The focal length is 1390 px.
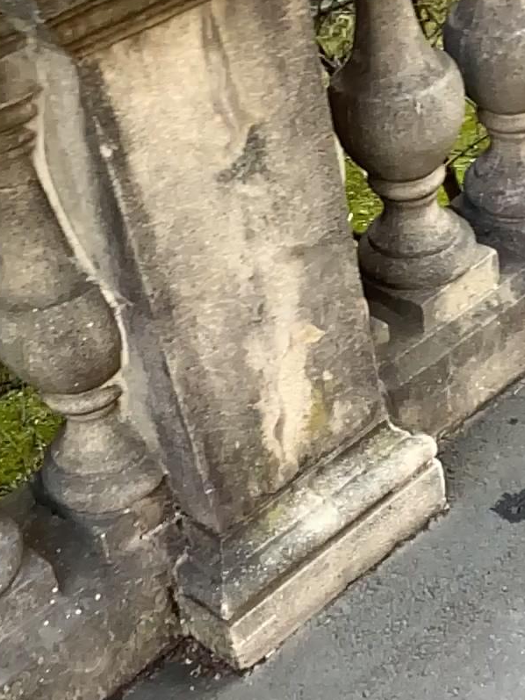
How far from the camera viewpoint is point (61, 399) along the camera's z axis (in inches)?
68.3

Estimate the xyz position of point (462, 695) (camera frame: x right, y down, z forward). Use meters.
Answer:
(0.26, 0.45, 1.82)

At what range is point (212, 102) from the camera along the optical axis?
1.59 m

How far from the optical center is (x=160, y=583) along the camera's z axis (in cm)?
189

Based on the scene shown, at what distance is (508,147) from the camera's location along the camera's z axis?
2.18 m

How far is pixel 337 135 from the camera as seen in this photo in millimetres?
2002

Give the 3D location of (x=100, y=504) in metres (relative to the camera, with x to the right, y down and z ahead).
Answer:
(-0.22, 0.21, 1.87)

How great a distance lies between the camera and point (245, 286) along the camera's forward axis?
1.74 meters

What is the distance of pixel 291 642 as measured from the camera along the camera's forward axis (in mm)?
1937

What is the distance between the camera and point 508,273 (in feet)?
7.39

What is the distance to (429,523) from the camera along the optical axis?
2.07 meters
